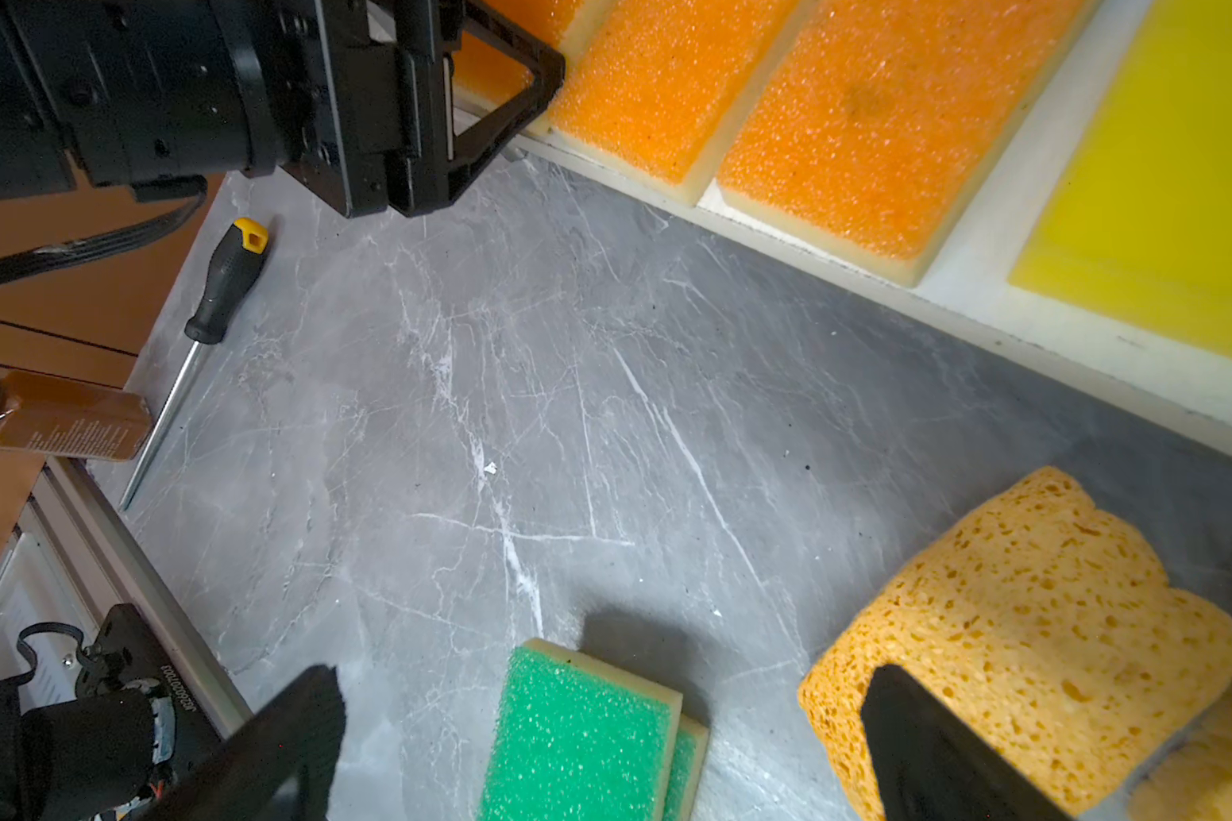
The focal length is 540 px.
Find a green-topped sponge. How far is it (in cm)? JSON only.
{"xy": [572, 804], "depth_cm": 19.4}
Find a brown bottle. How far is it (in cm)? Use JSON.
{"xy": [36, 414], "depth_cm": 38.3}
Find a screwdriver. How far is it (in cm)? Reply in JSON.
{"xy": [238, 258], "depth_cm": 40.9}
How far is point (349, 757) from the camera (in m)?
0.290
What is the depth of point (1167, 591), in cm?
14.6
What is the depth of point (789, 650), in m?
0.212
